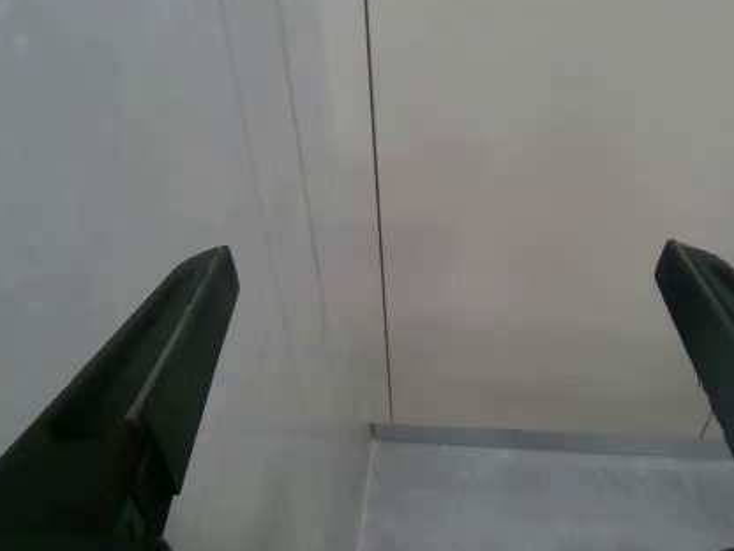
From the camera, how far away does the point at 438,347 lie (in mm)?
627

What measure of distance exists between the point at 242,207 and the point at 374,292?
0.32 m

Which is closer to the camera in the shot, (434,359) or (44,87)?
(44,87)

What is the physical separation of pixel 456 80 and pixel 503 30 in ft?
0.17

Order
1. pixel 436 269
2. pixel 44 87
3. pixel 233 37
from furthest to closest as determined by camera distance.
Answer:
pixel 436 269 > pixel 233 37 > pixel 44 87

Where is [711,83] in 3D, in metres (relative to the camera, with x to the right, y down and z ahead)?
(0.273, -0.152, 0.435)

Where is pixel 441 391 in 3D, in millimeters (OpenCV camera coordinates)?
(89, 137, 671)

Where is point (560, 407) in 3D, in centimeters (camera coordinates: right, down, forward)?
(23.3, 15.9, 67.2)

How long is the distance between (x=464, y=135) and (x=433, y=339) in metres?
0.24

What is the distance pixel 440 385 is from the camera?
2.188ft

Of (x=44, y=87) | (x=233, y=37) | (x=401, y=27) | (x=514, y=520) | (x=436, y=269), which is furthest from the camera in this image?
(x=514, y=520)

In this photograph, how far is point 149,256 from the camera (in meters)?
0.20

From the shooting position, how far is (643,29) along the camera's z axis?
0.41 meters

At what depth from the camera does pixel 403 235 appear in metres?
0.54

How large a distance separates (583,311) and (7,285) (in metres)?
0.54

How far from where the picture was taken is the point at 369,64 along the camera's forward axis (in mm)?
451

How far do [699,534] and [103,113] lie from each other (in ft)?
2.64

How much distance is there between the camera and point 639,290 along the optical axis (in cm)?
56.0

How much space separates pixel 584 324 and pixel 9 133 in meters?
0.56

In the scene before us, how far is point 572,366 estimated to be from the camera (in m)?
0.63

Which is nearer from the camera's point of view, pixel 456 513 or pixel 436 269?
pixel 436 269

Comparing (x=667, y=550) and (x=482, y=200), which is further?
(x=667, y=550)

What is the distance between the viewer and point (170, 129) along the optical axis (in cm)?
20.8
